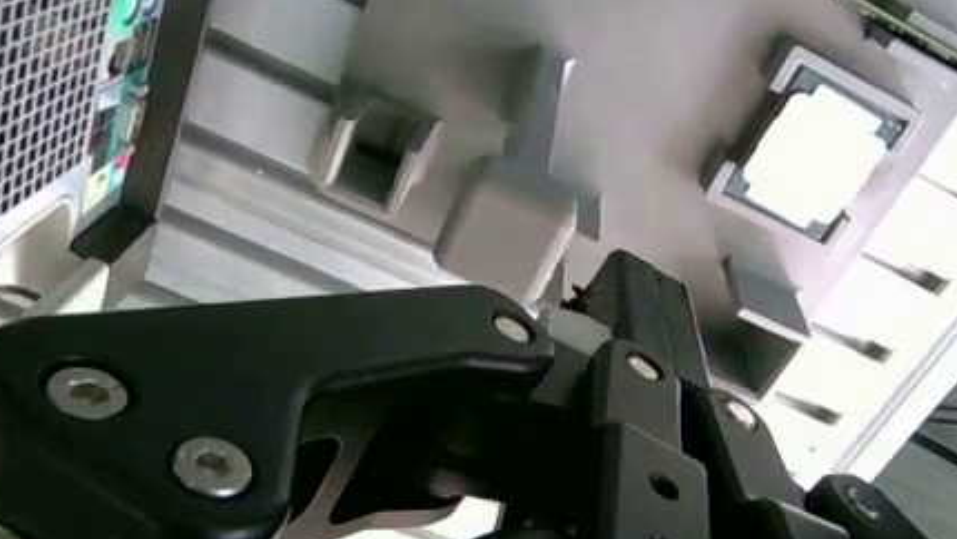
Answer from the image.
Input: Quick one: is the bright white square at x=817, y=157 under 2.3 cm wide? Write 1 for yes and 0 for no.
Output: 0
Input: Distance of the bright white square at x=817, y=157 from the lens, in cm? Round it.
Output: 33
